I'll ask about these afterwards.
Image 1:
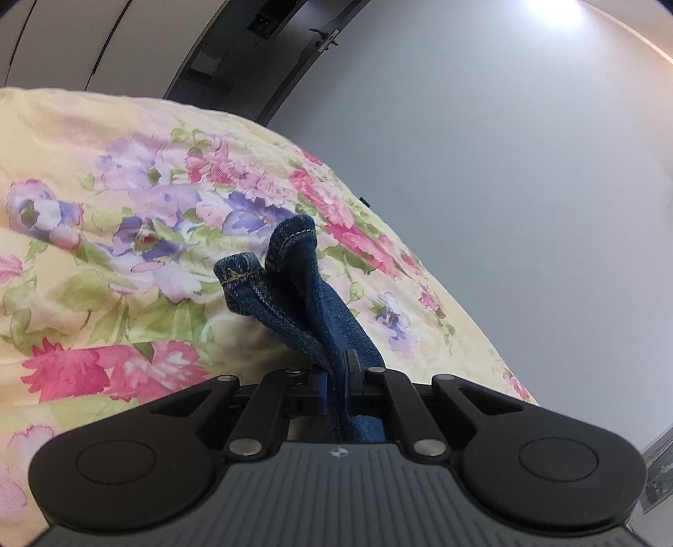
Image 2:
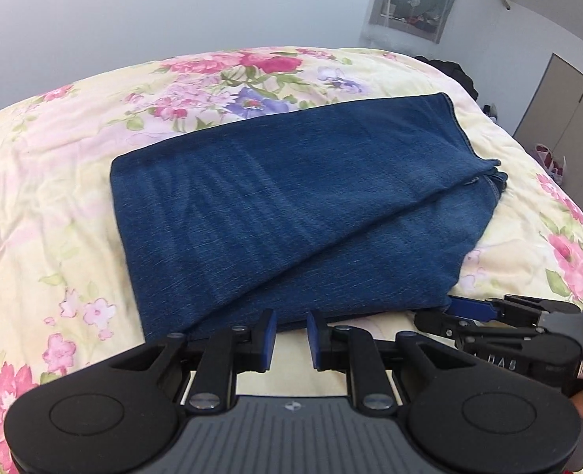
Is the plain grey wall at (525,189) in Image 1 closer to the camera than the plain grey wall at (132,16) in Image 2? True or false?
False.
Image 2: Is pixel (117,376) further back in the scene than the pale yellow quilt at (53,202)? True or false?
False.
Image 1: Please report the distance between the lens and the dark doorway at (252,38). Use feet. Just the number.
9.8
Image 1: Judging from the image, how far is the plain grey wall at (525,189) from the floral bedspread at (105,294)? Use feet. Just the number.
6.1
